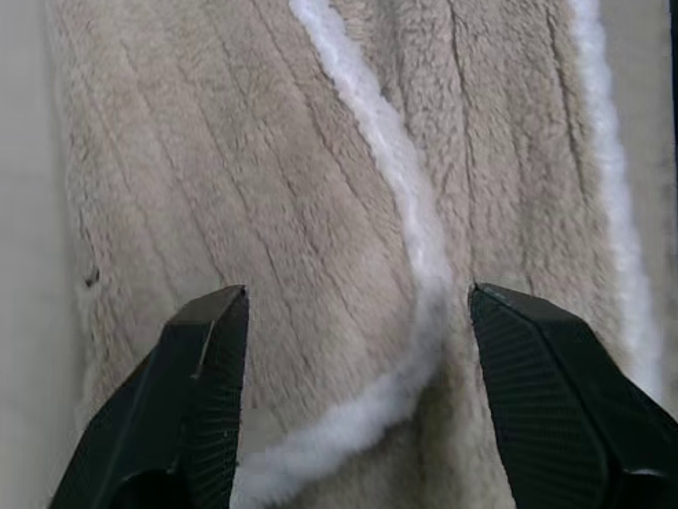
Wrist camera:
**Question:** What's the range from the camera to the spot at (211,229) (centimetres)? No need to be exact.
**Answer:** 12 centimetres.

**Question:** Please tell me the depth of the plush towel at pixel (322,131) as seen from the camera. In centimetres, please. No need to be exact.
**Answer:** 12 centimetres.

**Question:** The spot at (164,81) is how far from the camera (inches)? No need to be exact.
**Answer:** 5 inches.

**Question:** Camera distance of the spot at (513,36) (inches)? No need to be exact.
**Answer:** 5 inches.

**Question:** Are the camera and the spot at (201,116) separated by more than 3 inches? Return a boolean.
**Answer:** True

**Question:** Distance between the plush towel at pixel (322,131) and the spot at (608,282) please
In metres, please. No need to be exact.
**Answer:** 0.07 metres.

